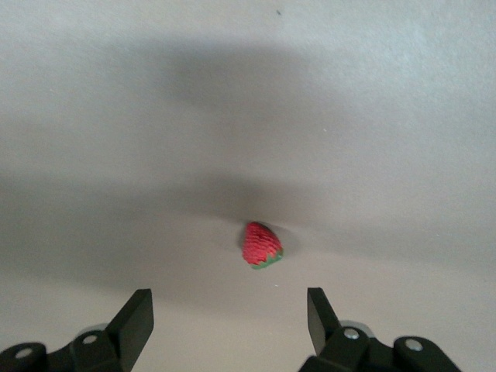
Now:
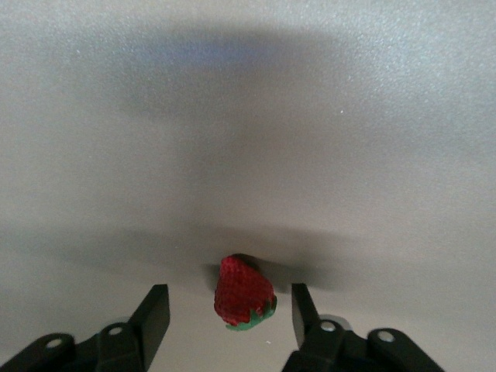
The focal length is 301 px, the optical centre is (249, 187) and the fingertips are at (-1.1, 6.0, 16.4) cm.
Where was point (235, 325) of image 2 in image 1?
[256, 264]
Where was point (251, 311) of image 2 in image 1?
[267, 252]
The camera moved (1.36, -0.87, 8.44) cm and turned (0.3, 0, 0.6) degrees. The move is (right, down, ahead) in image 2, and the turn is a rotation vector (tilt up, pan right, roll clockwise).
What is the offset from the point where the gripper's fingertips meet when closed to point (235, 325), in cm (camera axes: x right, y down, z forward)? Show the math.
Same point in image 1: (256, 264)
Lens distortion: small
With the camera's turn undone = (256, 264) rotated by (-0.3, 0, -0.6) degrees = (257, 266)
Parallax in y = 266 - 325 = -59 px
Pixels from centre = 266 - 187 = 79 px
Depth = (focal length · move down - pixels from centre · move ahead) / parallax = (301 · (-0.87) - 79 · 8.44) / (-59) = (-261.87 - 666.76) / (-59) = -928.63 / (-59) = 15.7 cm
Right of the camera = (x - centre x) · depth / focal length = (235 - 249) · 15.7 / 301 = -0.7 cm
Down from the camera = (y - centre y) · depth / focal length = (325 - 187) · 15.7 / 301 = 7.2 cm
From the fingertips = (right, down, depth) - fingertips = (-0.7, 7.2, 15.7) - (-1.1, 6.0, 16.4) = (0.4, 1.2, -0.7) cm
Would closing now pinch that exact spot? maybe
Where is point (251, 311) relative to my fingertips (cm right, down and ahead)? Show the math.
Same point in image 1: (267, 252)
Lens distortion: small
With the camera's turn undone = (267, 252) rotated by (-0.3, 0, -0.6) degrees = (268, 253)
Parallax in y = 253 - 311 = -58 px
Pixels from centre = 253 - 187 = 66 px
Depth = (focal length · move down - pixels from centre · move ahead) / parallax = (301 · (-0.87) - 66 · 8.44) / (-58) = (-261.87 - 557.04) / (-58) = -818.91 / (-58) = 14.1 cm
Right of the camera = (x - centre x) · depth / focal length = (251 - 249) · 14.1 / 301 = 0.1 cm
Down from the camera = (y - centre y) · depth / focal length = (311 - 187) · 14.1 / 301 = 5.8 cm
From the fingertips = (right, down, depth) - fingertips = (0.1, 5.8, 14.1) - (-1.1, 6.0, 16.4) = (1.2, -0.2, -2.3) cm
Would closing now pinch that exact spot? yes
